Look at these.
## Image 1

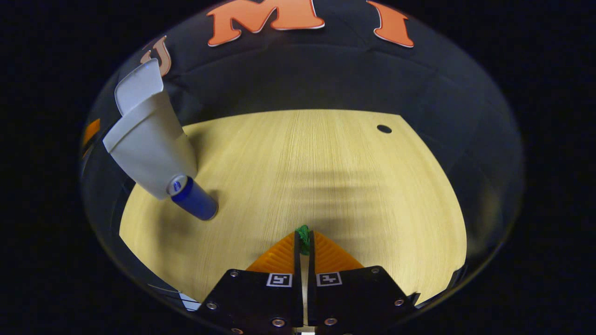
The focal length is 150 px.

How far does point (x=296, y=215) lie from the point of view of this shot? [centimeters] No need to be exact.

22 centimeters.

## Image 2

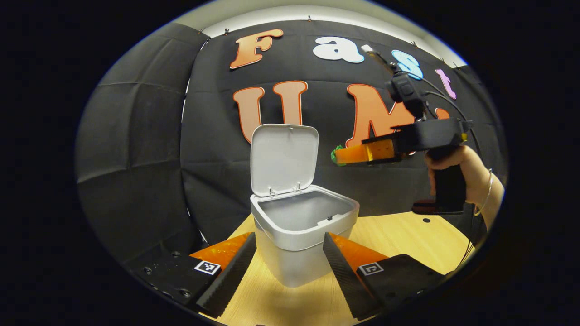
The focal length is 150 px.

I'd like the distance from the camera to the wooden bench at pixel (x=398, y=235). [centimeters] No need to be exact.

47 centimeters.

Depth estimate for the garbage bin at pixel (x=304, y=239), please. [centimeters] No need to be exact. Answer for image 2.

22 centimeters.

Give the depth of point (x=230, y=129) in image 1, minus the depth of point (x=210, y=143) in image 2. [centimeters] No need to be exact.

-17 centimeters.

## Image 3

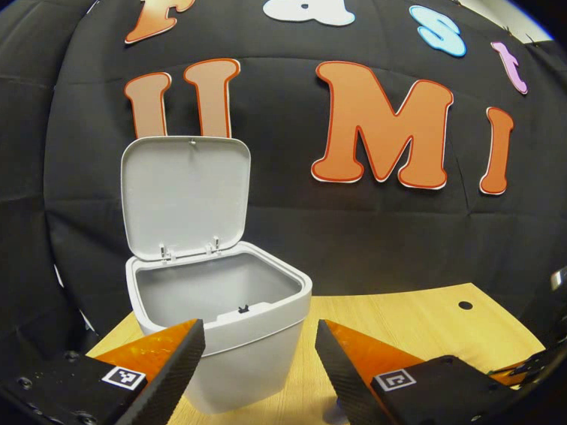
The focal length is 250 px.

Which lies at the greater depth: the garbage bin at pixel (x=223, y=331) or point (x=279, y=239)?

Point (x=279, y=239).

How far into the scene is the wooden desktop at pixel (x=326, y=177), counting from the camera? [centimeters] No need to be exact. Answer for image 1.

27 centimeters.

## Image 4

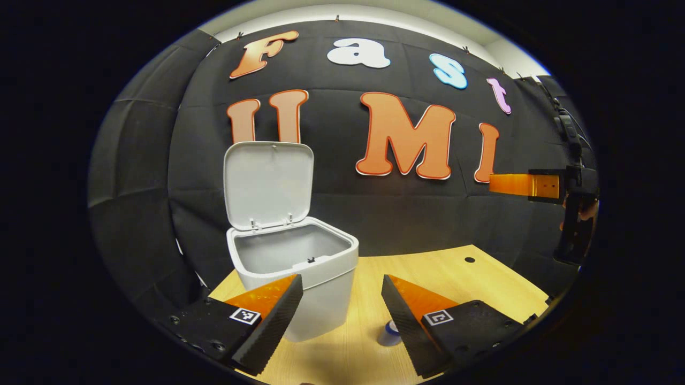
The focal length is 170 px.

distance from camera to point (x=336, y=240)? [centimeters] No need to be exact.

36 centimeters.

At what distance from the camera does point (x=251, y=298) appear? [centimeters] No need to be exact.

9 centimeters.

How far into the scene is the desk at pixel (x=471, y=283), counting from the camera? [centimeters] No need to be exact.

44 centimeters.

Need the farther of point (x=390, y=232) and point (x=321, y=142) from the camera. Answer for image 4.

Point (x=390, y=232).

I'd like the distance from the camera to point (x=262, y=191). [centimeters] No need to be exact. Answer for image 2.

38 centimeters.

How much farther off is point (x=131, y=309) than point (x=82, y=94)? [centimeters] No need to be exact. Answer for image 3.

26 centimeters.

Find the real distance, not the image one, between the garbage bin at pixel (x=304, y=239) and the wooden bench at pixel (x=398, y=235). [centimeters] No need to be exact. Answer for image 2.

59 centimeters.

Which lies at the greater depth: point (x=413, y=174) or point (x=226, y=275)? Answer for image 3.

Point (x=413, y=174).

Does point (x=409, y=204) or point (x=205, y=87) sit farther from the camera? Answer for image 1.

Point (x=205, y=87).

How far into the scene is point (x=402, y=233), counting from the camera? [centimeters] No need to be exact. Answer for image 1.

18 centimeters.

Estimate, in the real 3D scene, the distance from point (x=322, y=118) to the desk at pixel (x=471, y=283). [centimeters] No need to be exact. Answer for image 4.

87 centimeters.

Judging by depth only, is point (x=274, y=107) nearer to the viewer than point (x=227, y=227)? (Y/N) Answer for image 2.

Y.

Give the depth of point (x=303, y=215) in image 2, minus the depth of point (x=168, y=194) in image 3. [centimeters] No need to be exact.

16 centimeters.

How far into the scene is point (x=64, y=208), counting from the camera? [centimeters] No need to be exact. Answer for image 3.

49 centimeters.

